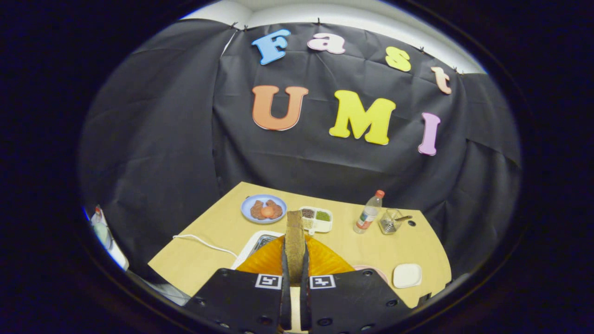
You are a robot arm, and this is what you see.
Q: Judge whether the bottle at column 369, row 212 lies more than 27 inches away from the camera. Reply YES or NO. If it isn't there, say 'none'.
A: NO
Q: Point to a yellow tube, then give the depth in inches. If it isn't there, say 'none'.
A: none
